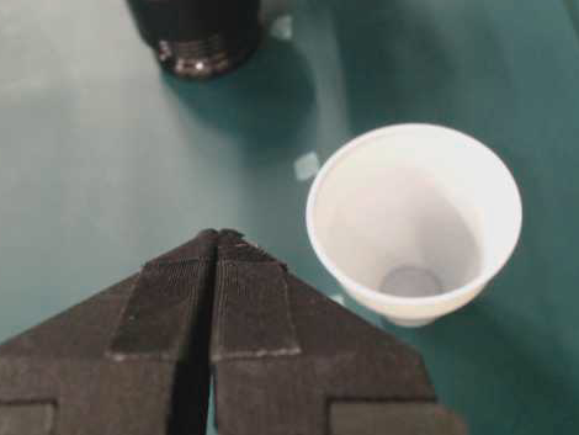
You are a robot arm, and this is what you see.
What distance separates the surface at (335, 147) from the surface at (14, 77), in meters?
It comes to 0.196 meters.

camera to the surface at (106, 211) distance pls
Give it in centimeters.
Depth: 40.3 centimeters.

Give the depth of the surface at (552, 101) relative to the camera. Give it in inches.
Roughly 15.9 inches.

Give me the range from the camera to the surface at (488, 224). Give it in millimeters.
Approximately 319 millimeters.

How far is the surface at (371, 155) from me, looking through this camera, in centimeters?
Its depth is about 33.5 centimeters.

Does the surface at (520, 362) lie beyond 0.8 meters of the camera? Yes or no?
no

